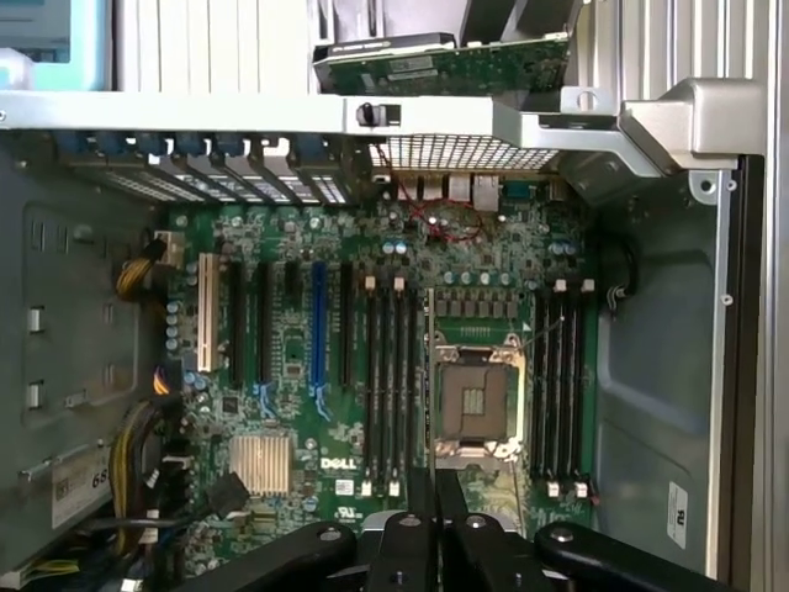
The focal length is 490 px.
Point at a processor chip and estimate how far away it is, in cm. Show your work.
Pixel: (472, 389)
Endpoints: (474, 365), (474, 439)
Size in the image = 439 - 365 = 74 px
Physical size: about 5.5 cm
Depth = focal length * physical size / size in the image = 490 * 5.5 / 74 = 36.4 cm
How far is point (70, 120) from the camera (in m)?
0.211
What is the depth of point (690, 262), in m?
0.242
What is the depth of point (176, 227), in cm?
36.4
